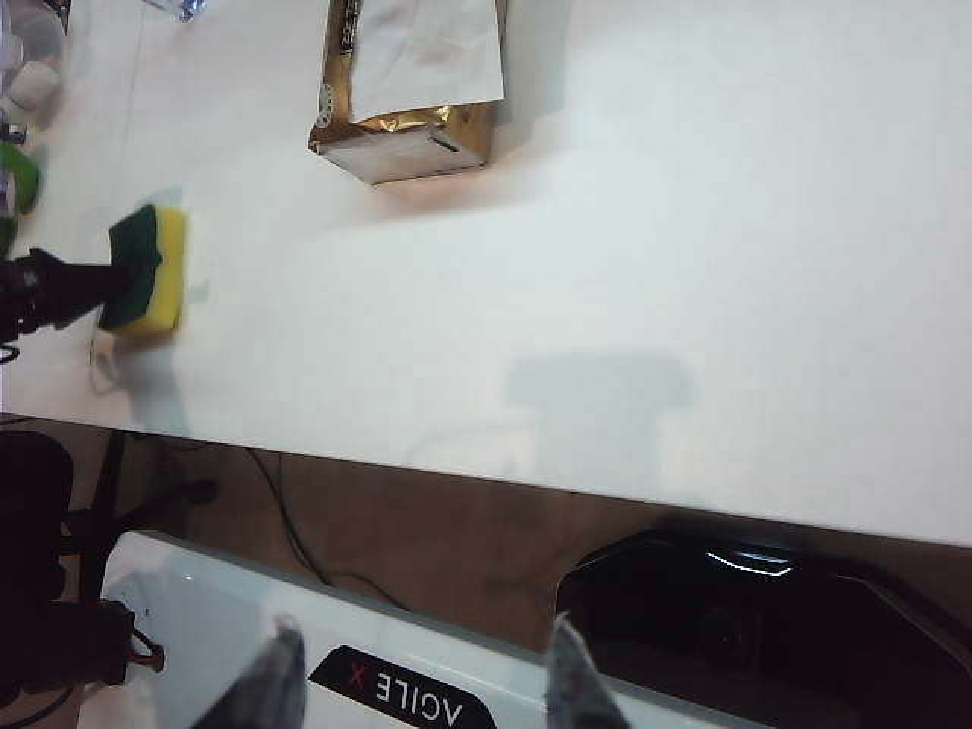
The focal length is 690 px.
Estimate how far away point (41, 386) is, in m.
0.72
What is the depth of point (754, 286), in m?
0.30
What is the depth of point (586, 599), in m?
1.08
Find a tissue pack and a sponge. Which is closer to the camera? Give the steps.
Tissue pack: at (433, 140), depth ≈ 37.2 cm
Sponge: at (149, 236), depth ≈ 56.9 cm
Comparison: 37.2 < 56.9
Closer: tissue pack
